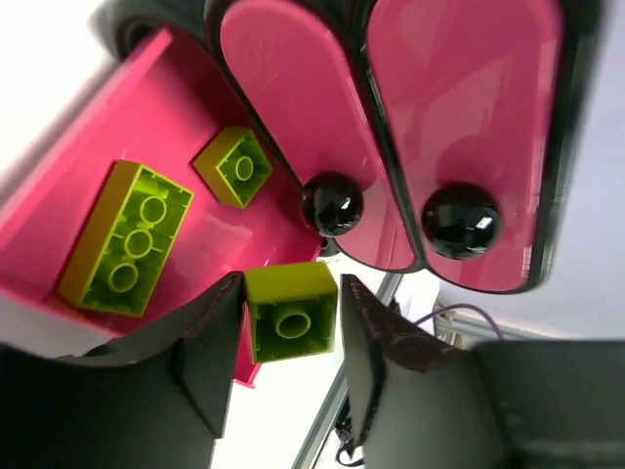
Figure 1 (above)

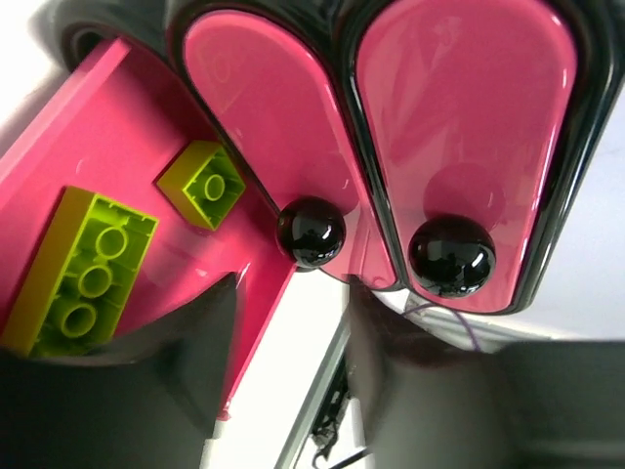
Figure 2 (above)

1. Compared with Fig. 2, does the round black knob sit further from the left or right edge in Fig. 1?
right
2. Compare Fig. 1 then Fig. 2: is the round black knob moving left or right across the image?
right
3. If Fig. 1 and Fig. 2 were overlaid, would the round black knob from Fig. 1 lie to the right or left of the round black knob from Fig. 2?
left
